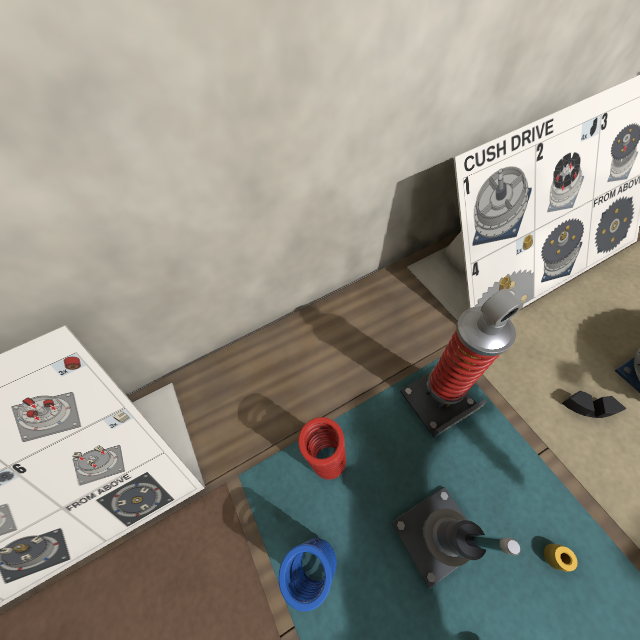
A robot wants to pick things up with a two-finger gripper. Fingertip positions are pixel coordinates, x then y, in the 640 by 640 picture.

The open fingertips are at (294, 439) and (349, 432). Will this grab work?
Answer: Yes

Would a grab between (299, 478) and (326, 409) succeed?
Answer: Yes

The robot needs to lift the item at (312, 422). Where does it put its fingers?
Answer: [[294, 458], [350, 433]]

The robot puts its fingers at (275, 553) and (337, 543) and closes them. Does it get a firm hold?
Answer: Yes

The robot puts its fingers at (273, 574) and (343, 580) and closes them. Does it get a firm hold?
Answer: Yes

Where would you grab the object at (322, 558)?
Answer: [[286, 541], [333, 606]]

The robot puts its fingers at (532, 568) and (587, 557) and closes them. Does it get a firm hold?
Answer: Yes

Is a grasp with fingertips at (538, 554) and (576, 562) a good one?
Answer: Yes

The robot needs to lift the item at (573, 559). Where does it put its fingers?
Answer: [[552, 534], [561, 581]]

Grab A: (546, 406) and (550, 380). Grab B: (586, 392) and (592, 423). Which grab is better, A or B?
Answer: B

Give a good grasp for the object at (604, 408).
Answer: [[592, 394], [604, 423]]

